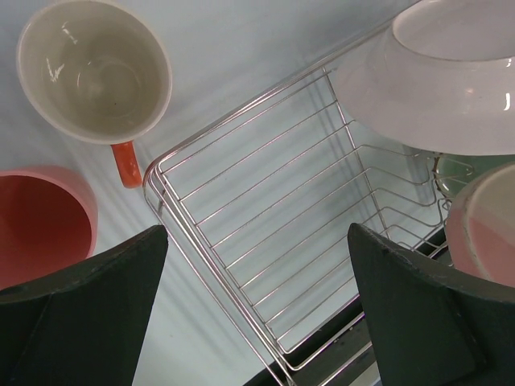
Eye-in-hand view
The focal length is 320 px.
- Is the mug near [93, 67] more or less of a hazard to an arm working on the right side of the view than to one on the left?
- less
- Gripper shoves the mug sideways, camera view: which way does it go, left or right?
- left
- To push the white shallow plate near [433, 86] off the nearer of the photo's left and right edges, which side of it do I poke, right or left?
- left
